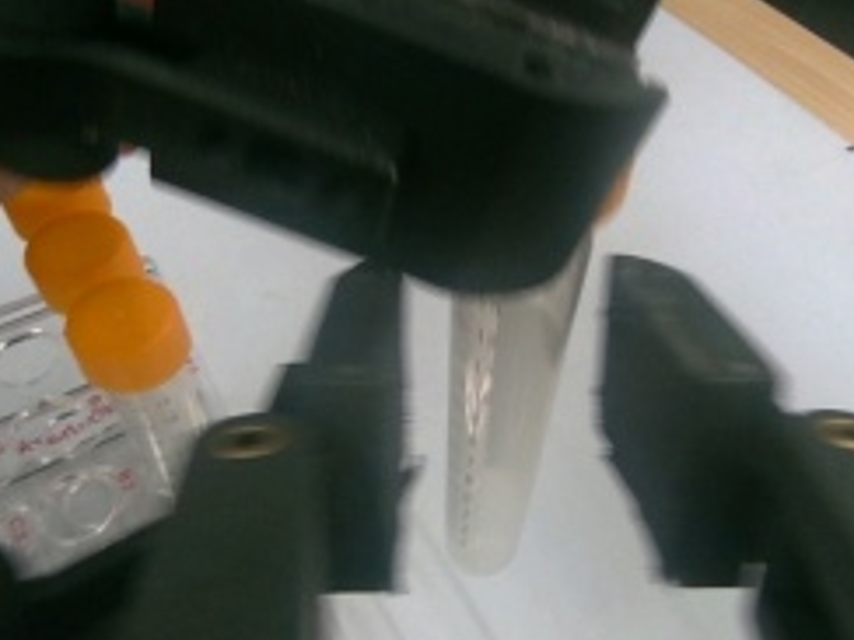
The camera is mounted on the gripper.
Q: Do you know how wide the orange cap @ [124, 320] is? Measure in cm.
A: 1.9 cm.
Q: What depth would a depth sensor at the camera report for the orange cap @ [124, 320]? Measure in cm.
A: 13.8 cm.
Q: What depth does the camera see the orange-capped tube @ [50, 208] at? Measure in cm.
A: 15.4 cm.
